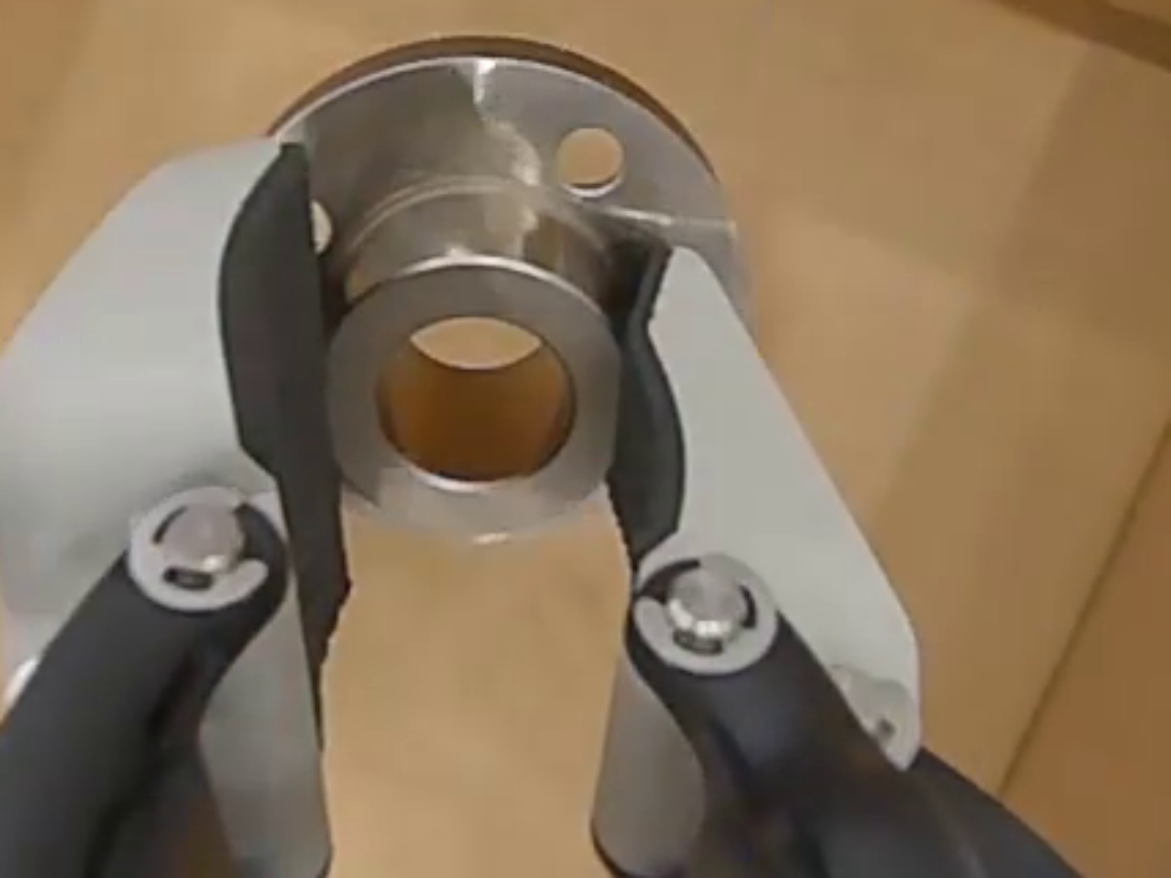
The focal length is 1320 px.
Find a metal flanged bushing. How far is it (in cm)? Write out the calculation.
Position in the image: (502, 195)
Endpoints: (482, 41), (564, 512)
Apparent span = sqrt((564 - 482)^2 + (512 - 41)^2) = 478 px
True span: about 4.6 cm
Distance = focal length * true span / apparent span = 1320 * 4.6 / 478 = 12.7 cm
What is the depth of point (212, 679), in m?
0.079
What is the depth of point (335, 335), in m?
0.119
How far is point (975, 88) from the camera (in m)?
0.193
